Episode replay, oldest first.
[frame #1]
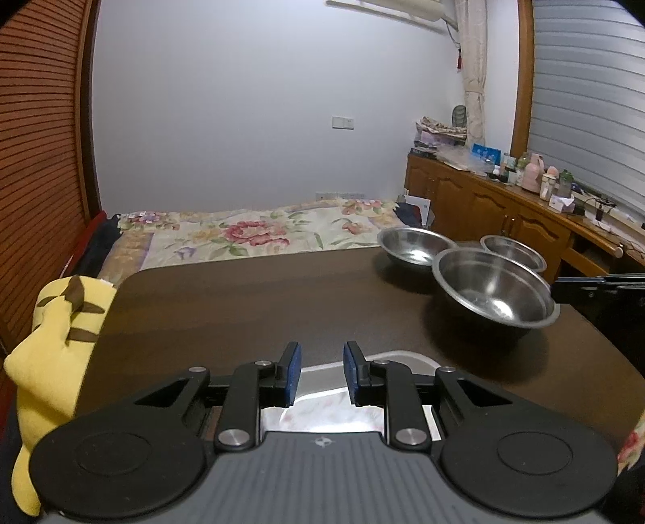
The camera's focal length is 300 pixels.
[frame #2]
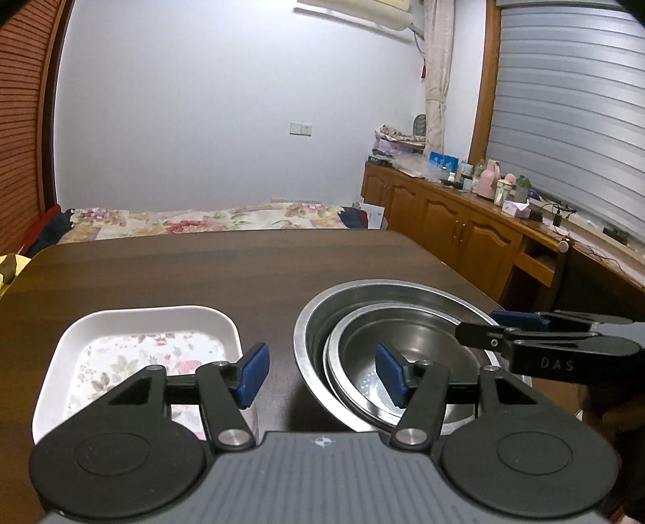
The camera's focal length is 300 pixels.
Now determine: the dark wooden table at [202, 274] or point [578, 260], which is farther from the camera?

Point [578, 260]

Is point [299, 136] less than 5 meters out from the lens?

Yes

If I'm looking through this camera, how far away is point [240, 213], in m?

About 1.43 meters

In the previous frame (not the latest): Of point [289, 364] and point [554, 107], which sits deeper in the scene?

Point [554, 107]

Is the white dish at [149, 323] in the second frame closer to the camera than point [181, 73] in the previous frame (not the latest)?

Yes

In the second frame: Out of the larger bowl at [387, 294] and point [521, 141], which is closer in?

The larger bowl at [387, 294]

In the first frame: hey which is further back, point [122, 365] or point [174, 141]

Point [174, 141]

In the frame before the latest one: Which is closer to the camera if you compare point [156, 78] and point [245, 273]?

Point [245, 273]

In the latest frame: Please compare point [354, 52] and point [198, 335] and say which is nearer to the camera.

Point [198, 335]

